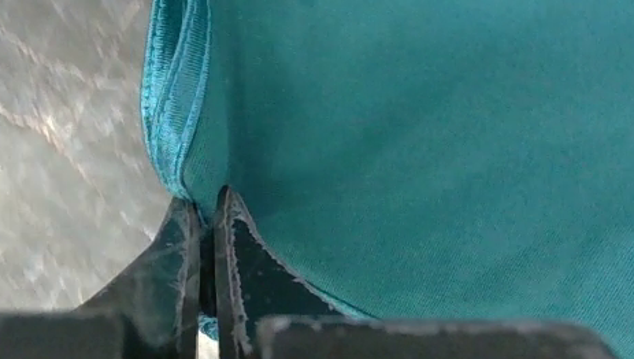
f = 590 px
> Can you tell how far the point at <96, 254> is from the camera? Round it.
around 0.16m
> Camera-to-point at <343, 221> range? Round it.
around 0.15m
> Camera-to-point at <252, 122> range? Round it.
around 0.15m
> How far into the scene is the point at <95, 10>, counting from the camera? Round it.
around 0.14m
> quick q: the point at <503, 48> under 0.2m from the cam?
yep
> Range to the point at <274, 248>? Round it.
around 0.16m
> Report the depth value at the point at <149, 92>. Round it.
around 0.14m
